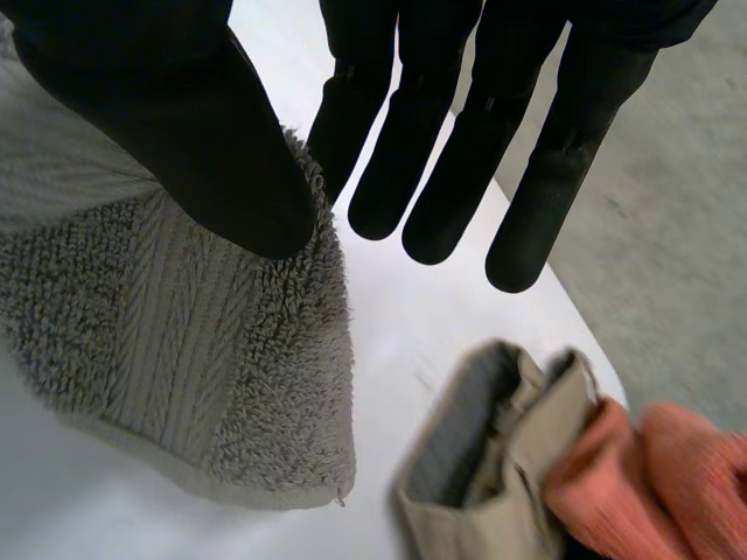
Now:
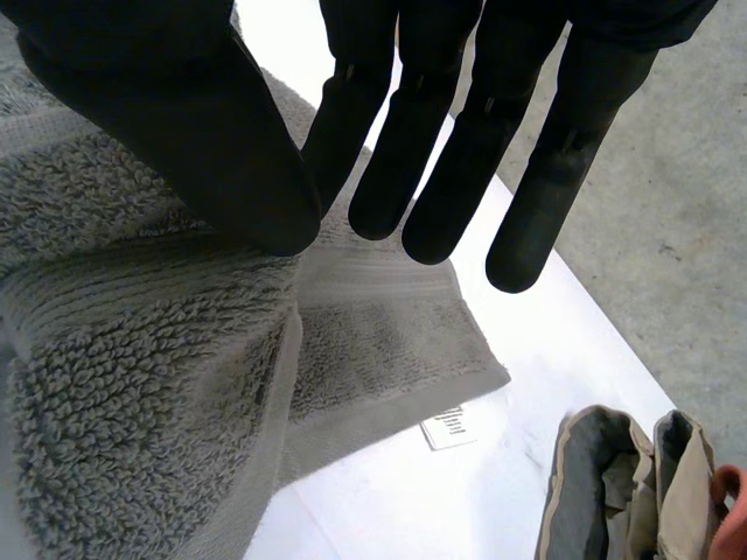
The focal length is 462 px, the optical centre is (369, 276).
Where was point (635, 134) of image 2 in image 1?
hidden
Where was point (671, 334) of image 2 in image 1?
[610, 289]
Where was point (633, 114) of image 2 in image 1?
hidden
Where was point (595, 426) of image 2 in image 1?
[496, 359]
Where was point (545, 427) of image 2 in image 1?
[445, 355]
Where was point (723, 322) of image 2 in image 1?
[658, 280]
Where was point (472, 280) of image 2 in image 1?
hidden
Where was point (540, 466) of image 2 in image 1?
[429, 387]
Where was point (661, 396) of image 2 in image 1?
[593, 347]
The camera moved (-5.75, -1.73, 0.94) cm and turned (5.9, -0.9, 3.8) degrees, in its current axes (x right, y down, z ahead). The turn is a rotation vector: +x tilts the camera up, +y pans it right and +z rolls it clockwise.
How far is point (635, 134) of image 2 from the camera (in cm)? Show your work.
Match in image 1: hidden, so can't triangulate
Estimated depth: about 54.8 cm
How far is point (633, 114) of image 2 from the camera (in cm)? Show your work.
Match in image 1: hidden, so can't triangulate
Estimated depth: about 54.4 cm
